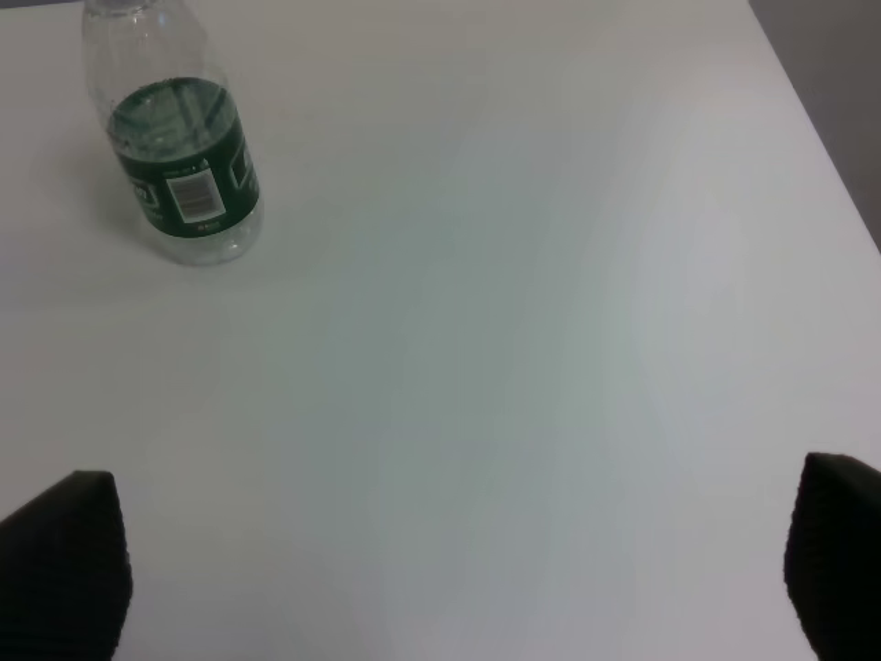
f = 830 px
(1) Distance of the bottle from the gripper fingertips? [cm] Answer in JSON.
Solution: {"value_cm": 29.9}
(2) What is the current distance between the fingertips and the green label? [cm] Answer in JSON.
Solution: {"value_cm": 31.0}
